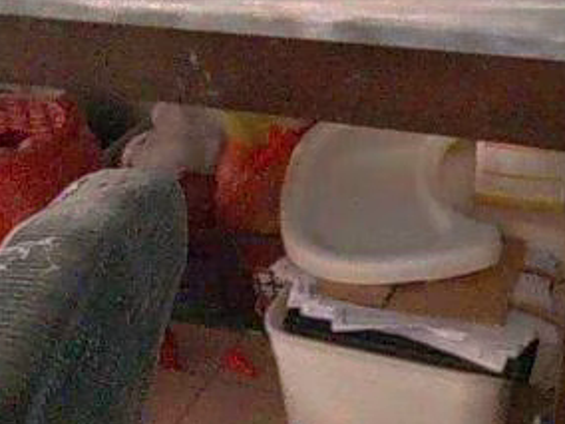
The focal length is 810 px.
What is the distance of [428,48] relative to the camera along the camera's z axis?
0.52m

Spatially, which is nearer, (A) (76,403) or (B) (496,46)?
(A) (76,403)

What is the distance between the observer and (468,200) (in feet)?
3.39

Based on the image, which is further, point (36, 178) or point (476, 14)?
point (36, 178)

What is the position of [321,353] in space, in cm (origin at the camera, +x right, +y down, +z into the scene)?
(4.6, 16.0, 93.2)

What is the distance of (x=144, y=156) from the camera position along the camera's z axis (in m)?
1.22

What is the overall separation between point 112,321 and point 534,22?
48.3cm

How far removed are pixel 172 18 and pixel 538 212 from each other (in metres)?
0.60

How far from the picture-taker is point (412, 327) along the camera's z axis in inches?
35.19

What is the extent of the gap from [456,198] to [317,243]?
204 mm

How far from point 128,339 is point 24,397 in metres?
0.02

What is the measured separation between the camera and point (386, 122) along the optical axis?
23.32 inches

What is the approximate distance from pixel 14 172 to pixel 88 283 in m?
0.89

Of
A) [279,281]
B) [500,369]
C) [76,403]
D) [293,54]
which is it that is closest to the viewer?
[76,403]

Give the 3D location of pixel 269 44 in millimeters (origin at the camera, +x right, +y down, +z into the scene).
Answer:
(-8, -121, 583)

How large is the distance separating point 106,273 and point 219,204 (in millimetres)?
1098

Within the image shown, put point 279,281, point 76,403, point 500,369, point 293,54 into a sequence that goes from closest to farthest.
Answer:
point 76,403 < point 293,54 < point 500,369 < point 279,281

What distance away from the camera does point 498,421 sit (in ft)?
3.06

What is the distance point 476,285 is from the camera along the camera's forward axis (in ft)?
3.03

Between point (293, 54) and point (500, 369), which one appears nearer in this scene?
point (293, 54)

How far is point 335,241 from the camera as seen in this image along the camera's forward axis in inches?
38.36

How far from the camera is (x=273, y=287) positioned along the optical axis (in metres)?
1.16

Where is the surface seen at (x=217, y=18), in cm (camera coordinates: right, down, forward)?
(-4.5, -13.9, 58.3)
